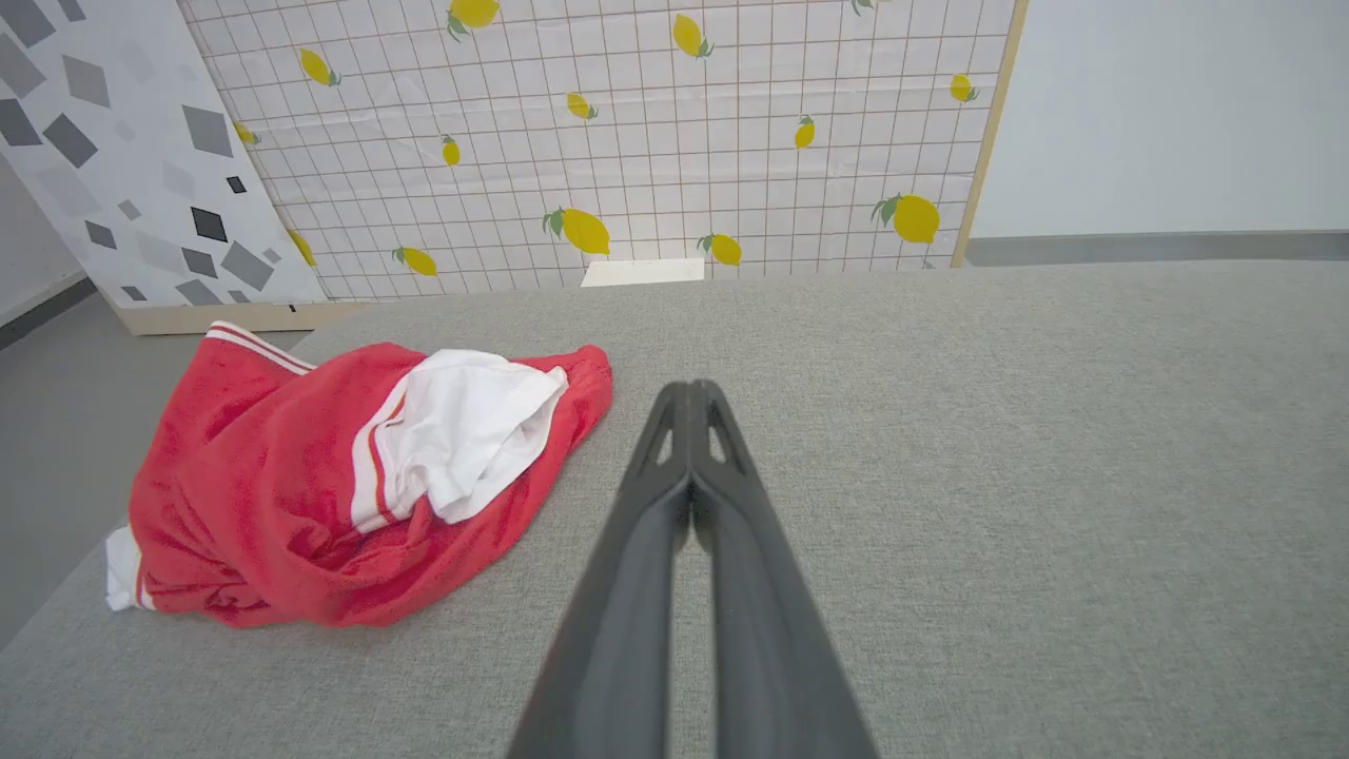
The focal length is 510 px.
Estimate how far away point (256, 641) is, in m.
0.219
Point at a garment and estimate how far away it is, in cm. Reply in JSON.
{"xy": [316, 485], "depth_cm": 20.9}
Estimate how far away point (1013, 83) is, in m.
0.917
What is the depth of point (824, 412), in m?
0.293
